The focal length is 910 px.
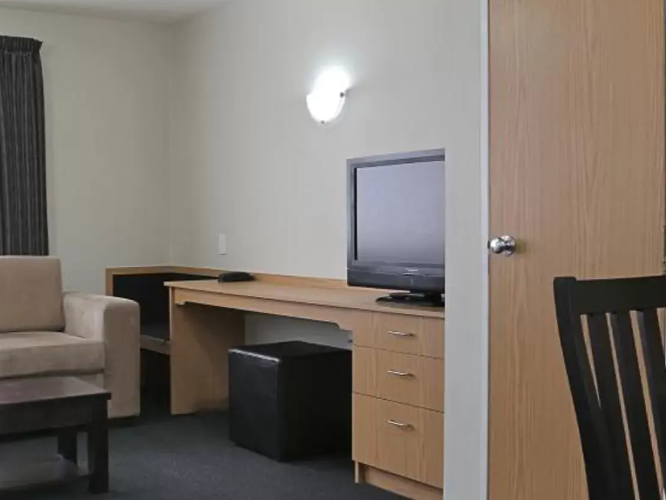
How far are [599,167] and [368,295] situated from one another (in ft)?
5.38

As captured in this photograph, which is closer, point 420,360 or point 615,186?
point 615,186

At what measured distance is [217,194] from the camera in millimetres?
5710

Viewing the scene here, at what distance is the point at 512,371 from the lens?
3.07 meters

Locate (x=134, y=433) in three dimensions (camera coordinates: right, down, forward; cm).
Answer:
(-104, 95, 466)

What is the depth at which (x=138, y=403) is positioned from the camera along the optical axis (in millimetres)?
4835

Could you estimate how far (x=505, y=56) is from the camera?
3100mm

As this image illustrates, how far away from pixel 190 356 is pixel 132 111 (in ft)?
6.04

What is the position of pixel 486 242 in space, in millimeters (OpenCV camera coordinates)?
(501, -25, 3168)

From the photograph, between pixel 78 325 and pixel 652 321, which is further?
pixel 78 325

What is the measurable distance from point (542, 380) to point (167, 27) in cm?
415

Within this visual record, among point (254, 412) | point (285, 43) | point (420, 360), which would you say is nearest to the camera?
point (420, 360)

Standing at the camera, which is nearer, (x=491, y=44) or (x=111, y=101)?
(x=491, y=44)

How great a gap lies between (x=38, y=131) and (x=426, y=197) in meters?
2.78

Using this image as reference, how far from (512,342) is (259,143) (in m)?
2.68

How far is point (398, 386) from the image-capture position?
144 inches

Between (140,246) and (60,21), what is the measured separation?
1.57 metres

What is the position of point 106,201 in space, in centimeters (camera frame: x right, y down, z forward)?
(-151, -33, 592)

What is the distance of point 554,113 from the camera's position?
2944mm

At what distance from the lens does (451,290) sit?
3.32 m

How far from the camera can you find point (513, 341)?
306 centimetres

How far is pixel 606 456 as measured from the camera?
5.91 ft

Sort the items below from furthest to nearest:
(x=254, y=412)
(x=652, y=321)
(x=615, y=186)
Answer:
(x=254, y=412) > (x=615, y=186) > (x=652, y=321)
